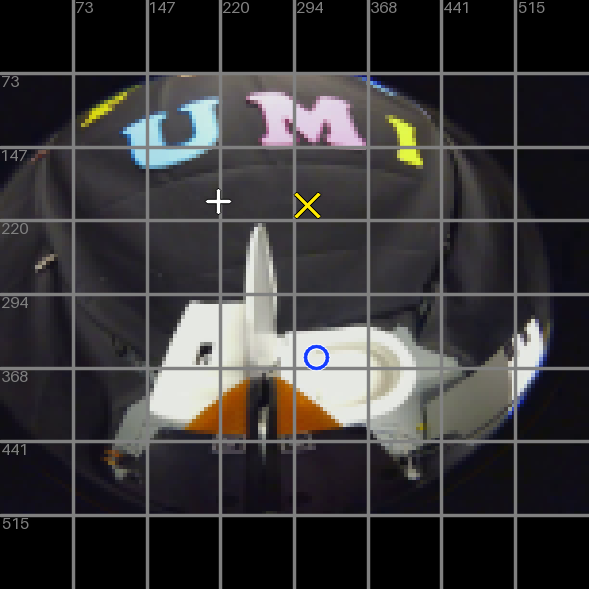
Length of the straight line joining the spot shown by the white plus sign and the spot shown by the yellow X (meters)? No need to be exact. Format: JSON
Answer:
{"result_m": 0.29}
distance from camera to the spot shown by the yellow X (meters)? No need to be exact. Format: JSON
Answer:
{"result_m": 0.61}
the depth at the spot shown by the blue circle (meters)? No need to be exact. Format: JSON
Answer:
{"result_m": 0.60}
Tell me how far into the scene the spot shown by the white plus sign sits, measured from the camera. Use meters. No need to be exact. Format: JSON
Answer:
{"result_m": 0.53}
